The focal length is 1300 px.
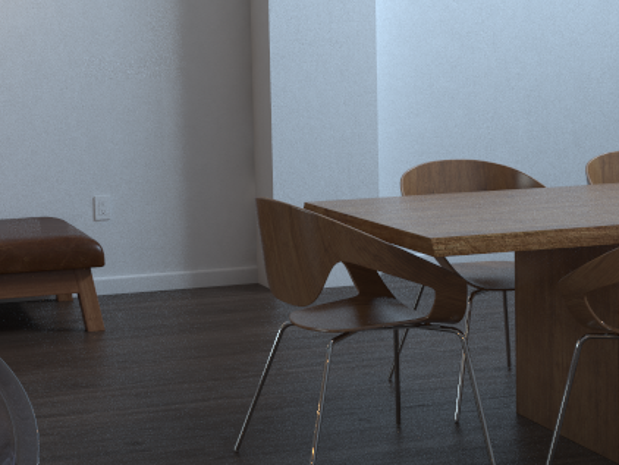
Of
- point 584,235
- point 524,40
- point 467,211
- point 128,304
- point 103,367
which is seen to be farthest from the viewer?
point 524,40

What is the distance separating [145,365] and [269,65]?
6.84ft

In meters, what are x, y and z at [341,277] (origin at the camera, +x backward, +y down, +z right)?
(-7.04, 0.24, 0.16)

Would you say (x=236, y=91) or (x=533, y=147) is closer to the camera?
(x=236, y=91)

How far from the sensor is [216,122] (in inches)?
276

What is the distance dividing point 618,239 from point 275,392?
1621 millimetres

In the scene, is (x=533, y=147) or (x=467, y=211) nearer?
(x=467, y=211)

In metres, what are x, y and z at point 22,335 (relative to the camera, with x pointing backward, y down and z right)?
(-5.91, 0.47, -1.31)

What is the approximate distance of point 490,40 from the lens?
24.7ft

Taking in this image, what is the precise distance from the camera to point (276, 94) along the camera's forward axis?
267 inches

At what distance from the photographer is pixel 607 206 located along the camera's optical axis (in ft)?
13.7

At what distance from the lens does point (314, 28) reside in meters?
6.81

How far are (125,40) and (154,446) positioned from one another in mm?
3088

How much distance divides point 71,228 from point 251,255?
4.12 feet

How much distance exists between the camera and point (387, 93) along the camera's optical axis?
7.34 m

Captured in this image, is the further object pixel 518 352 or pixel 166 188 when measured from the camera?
pixel 166 188

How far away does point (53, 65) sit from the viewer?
262 inches

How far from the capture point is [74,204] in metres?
6.77

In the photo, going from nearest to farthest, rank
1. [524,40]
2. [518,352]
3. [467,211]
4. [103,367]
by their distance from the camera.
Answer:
[467,211], [518,352], [103,367], [524,40]

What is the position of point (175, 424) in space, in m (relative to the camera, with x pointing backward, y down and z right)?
(-4.48, 0.66, -0.46)

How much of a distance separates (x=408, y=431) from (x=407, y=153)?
3.23 m

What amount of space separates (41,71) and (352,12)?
1.67 metres

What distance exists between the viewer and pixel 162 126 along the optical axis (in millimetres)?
6893
